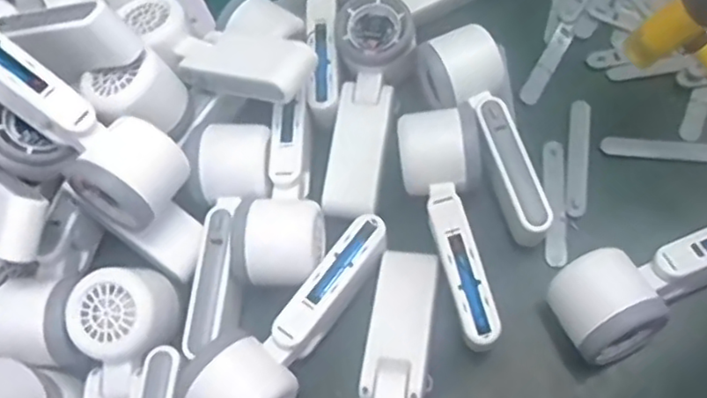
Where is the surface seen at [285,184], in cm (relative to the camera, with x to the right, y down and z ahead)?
(-4.6, -1.0, 45.5)

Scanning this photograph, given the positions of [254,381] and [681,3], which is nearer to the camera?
[681,3]

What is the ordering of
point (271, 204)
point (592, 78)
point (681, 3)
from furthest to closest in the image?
point (592, 78) > point (271, 204) > point (681, 3)

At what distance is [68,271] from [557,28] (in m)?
0.41

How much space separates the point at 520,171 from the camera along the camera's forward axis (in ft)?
1.43

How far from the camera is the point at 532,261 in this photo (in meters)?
0.45

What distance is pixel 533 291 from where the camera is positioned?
43.9 cm

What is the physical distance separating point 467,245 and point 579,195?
103 millimetres

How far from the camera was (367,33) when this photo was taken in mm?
485

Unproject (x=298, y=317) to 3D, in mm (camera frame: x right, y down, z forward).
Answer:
(-34, 75, 414)

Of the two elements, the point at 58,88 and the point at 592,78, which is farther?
the point at 592,78

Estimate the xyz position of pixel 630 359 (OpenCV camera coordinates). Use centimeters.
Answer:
(18.1, 10.5, 41.5)

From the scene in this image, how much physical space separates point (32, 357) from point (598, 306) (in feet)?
1.17

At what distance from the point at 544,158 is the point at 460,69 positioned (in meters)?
0.09

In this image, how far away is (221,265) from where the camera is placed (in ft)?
1.43

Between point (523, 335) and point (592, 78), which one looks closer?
point (523, 335)

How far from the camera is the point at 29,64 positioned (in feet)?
1.30

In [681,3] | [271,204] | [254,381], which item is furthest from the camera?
[271,204]

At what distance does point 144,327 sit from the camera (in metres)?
0.41

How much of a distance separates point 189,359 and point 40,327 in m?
0.10

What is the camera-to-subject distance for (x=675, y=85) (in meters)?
0.49

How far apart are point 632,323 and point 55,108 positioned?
0.37 meters

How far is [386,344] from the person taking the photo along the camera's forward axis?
0.41 m
